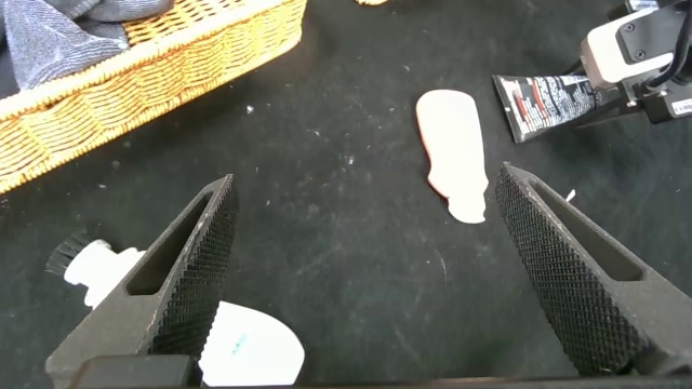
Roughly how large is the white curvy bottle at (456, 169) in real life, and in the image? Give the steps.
True size ≈ 11.6 cm
Edge pixels: (443, 90), (466, 222)
Apparent size = √((466 - 443)² + (222 - 90)²) = 134 px
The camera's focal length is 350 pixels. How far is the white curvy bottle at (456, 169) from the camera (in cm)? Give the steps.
Distance from the camera = focal length · true size / apparent size = 350 · 11.6 / 134 = 30.3 cm
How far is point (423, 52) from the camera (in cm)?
34.6
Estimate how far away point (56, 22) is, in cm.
18.2
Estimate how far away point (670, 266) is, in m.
0.350
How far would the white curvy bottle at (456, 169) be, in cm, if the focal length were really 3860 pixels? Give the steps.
Distance from the camera = focal length · true size / apparent size = 3860 · 11.6 / 134 = 334.1 cm
